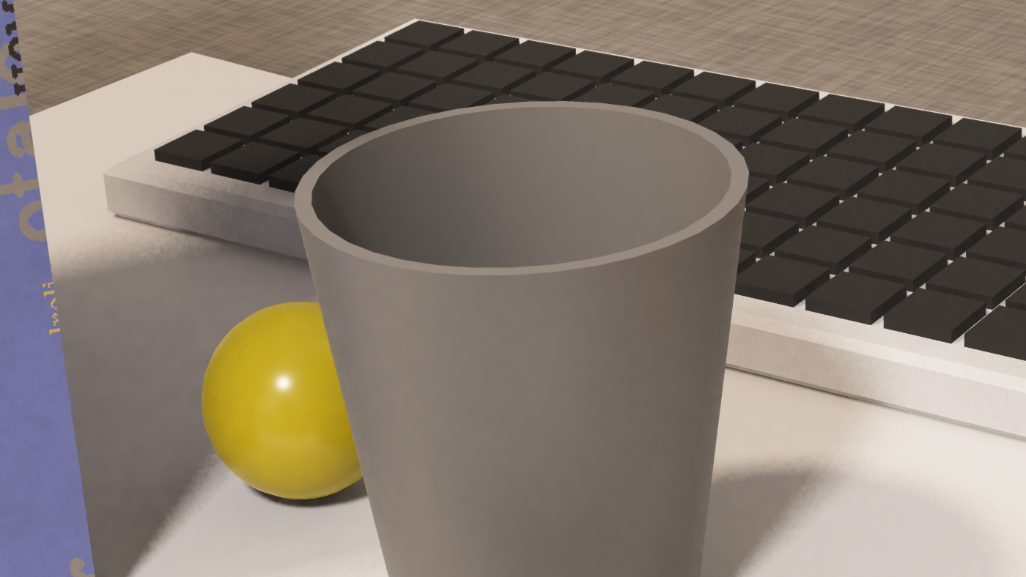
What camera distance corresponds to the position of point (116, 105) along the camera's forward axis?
0.774 meters

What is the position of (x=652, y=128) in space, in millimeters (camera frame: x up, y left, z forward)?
(29, -26, 499)

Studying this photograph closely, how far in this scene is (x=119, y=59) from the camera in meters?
0.812

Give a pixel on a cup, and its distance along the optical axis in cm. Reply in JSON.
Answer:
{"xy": [532, 360], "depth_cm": 44.7}

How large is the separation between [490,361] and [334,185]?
0.190 ft

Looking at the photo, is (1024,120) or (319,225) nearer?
(319,225)

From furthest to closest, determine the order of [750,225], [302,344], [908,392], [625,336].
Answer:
[750,225] > [908,392] > [302,344] > [625,336]

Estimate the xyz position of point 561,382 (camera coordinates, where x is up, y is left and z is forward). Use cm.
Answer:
(-1.6, -0.8, 45.0)

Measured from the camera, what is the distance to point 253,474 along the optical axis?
0.540m

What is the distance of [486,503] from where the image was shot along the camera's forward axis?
1.523ft

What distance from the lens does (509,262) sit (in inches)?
20.31

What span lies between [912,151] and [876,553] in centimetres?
17.0

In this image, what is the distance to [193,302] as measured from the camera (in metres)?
0.647

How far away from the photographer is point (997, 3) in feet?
2.658

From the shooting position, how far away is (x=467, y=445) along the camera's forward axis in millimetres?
459

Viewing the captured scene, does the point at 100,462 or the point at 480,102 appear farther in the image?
the point at 480,102

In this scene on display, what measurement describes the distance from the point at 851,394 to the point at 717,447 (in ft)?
0.114

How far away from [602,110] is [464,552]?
0.290ft
